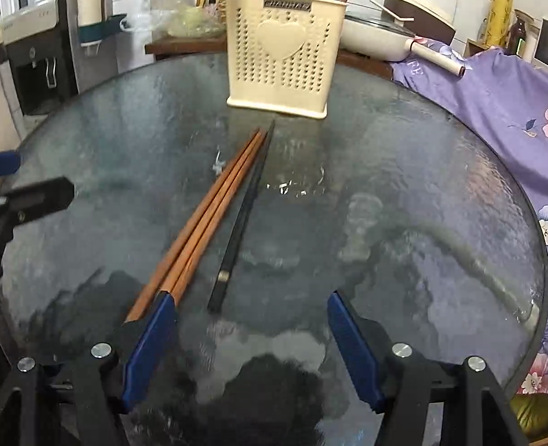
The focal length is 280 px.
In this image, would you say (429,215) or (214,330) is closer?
(214,330)

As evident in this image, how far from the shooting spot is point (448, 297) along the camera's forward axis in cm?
17.7

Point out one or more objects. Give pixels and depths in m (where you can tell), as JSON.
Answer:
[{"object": "pan", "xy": [377, 36], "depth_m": 0.649}, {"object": "cream perforated utensil holder", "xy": [280, 55], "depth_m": 0.293}, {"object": "round glass table", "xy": [409, 199]}]

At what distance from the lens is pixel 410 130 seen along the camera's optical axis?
37.2cm

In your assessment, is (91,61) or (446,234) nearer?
(446,234)

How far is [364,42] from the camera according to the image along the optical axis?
0.684 m

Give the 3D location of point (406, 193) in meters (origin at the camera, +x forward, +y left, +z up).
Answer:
(0.257, -0.133, 0.029)

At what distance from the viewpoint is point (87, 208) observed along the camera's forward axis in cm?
20.1

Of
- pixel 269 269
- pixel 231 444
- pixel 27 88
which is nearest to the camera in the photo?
pixel 231 444

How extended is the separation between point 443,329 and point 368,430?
0.288 ft

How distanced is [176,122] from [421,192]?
293 millimetres

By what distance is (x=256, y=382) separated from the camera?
0.130 m

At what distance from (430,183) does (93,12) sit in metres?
0.917

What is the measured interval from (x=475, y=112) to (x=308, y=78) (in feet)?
2.000

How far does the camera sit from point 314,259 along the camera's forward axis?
19.1 cm

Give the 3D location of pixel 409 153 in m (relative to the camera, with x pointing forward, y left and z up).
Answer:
(0.319, -0.174, 0.087)

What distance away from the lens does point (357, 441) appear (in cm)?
10.9

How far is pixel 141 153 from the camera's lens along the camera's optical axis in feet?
0.858
